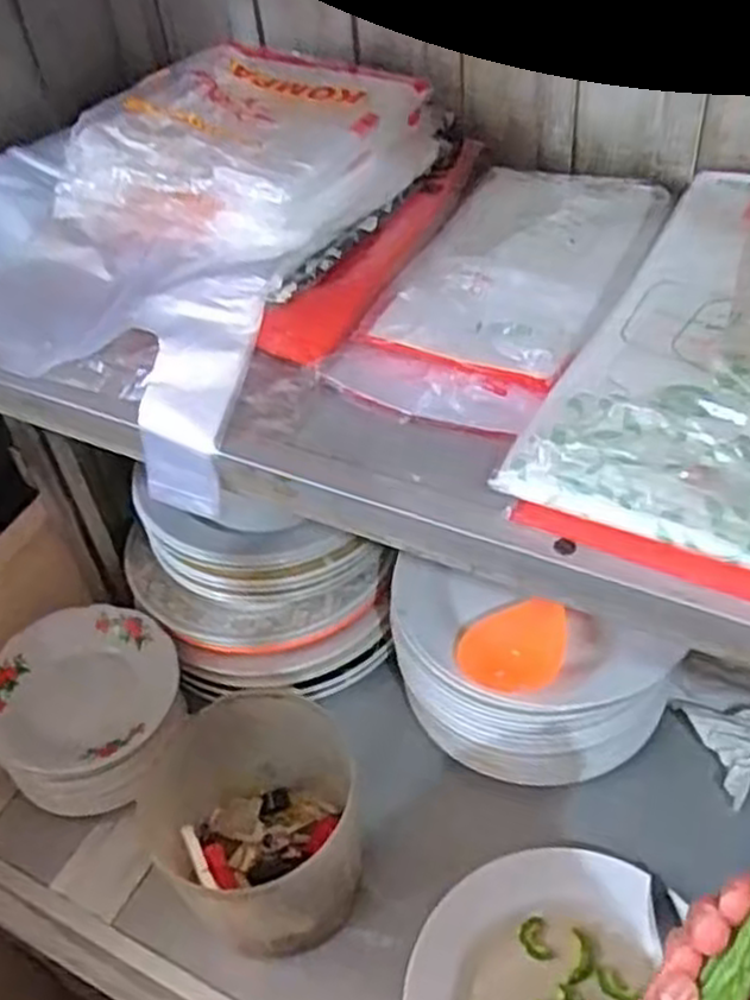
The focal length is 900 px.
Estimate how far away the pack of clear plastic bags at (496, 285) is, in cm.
49.4
